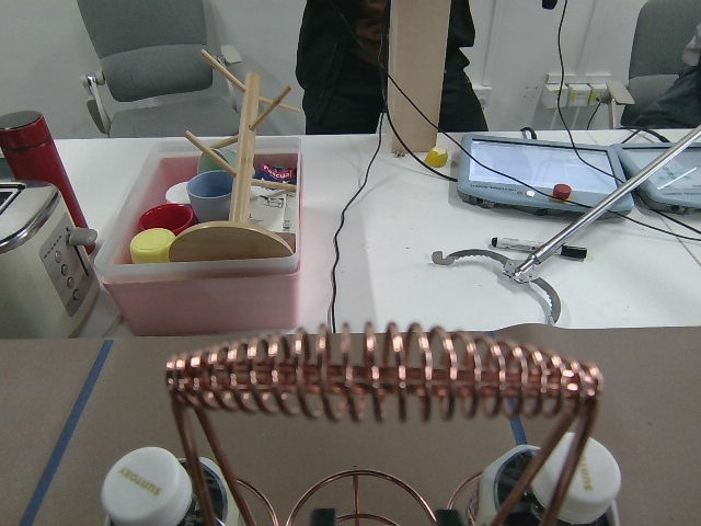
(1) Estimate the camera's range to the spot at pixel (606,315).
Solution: approx. 70.0 centimetres
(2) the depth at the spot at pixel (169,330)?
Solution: approx. 65.9 centimetres
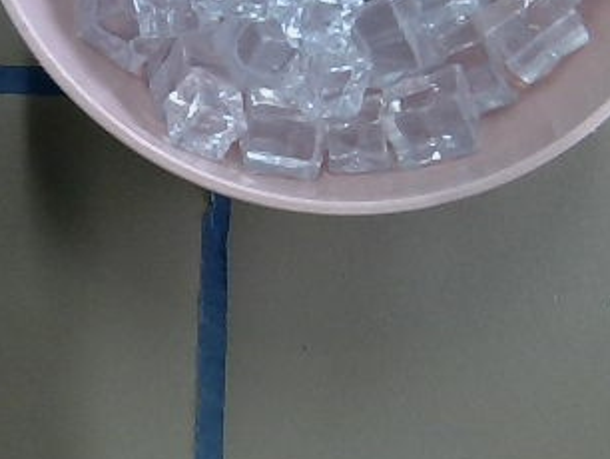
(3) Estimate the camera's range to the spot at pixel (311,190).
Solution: approx. 26.3 centimetres
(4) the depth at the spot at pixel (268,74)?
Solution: approx. 27.9 centimetres
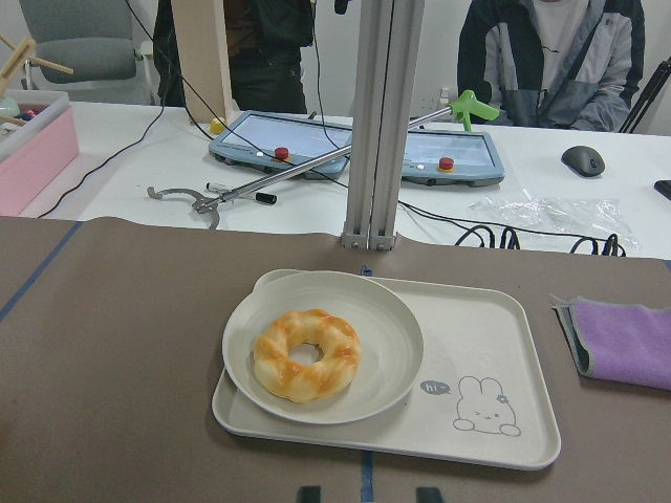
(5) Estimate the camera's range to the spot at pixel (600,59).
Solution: approx. 128.1 centimetres
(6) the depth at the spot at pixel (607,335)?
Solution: approx. 52.4 centimetres
